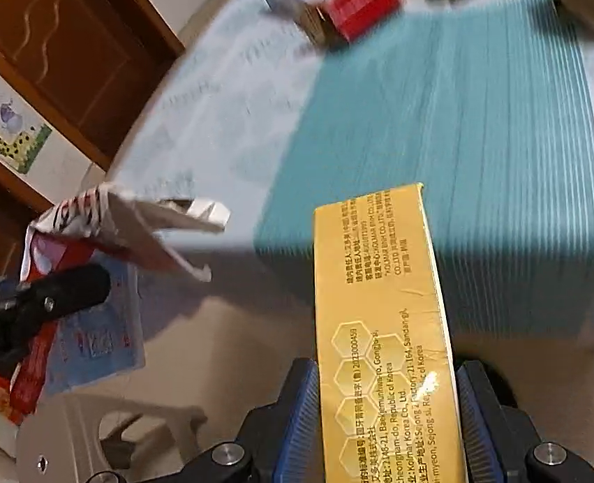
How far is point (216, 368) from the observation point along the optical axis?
1087 millimetres

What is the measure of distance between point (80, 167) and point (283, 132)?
2.110 metres

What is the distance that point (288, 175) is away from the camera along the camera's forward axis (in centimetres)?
34.4

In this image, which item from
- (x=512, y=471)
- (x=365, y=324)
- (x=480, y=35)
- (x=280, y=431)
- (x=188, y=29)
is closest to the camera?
(x=512, y=471)

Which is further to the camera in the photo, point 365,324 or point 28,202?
point 28,202

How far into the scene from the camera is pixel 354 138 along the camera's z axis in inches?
13.09

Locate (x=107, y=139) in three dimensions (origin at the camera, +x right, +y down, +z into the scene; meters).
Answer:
(-1.156, -0.607, 2.360)

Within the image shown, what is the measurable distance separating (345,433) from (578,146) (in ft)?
0.800

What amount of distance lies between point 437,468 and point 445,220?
18.6 centimetres

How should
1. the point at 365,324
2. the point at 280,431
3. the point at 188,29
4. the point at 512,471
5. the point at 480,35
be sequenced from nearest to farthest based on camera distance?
the point at 512,471 → the point at 280,431 → the point at 365,324 → the point at 480,35 → the point at 188,29

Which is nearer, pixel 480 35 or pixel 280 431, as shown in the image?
pixel 280 431

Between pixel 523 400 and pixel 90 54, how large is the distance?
2683 millimetres

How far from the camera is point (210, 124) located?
1.491ft

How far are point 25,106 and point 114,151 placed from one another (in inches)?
27.30

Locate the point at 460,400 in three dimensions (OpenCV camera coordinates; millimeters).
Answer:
(44, 44, 105)

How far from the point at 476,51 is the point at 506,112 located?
0.290 feet

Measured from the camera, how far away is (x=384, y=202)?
14.7cm

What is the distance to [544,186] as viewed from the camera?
0.234 m

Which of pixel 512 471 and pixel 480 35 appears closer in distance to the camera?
pixel 512 471

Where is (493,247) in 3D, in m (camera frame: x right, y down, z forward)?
(0.117, 0.003, 0.237)

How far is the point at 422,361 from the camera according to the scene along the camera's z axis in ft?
0.370

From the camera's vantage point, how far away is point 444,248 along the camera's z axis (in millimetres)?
251

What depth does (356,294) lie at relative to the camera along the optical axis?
131 millimetres
